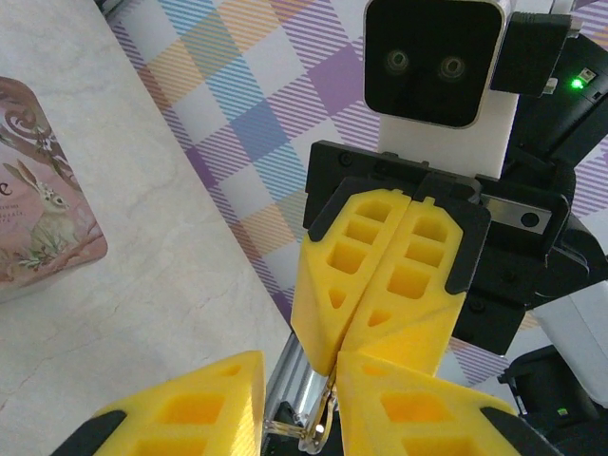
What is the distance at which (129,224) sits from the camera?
491 millimetres

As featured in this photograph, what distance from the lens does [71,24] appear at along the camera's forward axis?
0.55 meters

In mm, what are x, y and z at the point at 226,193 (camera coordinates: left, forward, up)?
(147, 762, 73)

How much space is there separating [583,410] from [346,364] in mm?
403

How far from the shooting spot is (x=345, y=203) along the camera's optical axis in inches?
5.03

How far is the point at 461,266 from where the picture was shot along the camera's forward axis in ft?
0.35

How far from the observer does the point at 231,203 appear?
0.77 meters

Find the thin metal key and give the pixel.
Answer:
[321, 418]

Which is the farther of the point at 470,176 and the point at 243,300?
the point at 243,300

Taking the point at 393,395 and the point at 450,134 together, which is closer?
the point at 393,395

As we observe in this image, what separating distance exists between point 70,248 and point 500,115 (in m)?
0.32

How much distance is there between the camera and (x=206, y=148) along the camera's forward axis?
741 mm

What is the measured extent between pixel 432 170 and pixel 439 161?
1.3 cm

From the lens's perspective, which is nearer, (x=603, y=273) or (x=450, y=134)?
(x=450, y=134)

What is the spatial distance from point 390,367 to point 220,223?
626mm

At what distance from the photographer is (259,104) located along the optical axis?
0.69 metres

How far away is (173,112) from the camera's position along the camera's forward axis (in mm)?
732

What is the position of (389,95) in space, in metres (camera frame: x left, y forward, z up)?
(-0.034, 0.138, 0.050)
